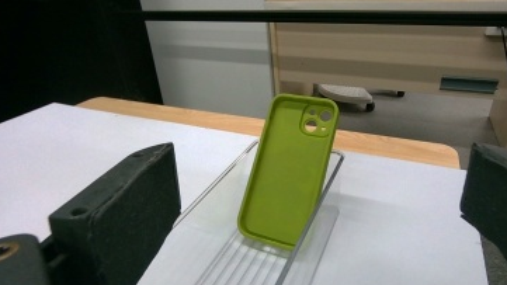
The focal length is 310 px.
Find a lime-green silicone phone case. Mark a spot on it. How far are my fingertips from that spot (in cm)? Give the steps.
Where the fingertips would meet: pixel (317, 152), depth ≈ 11.2 cm
Lime-green silicone phone case: pixel (288, 170), depth ≈ 31.0 cm
Forward = object depth - fingertip depth = 31.0 - 11.2 = 19.8 cm
Right of the fingertips ≈ -1.3 cm
Down from the fingertips ≈ 3.0 cm
Straight-line distance = √(forward² + right² + down²) = √(19.8² + (-1.3)² + 3.0²) = 20.1 cm
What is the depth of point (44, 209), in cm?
35.7
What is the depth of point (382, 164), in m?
0.406
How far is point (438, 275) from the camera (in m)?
0.259
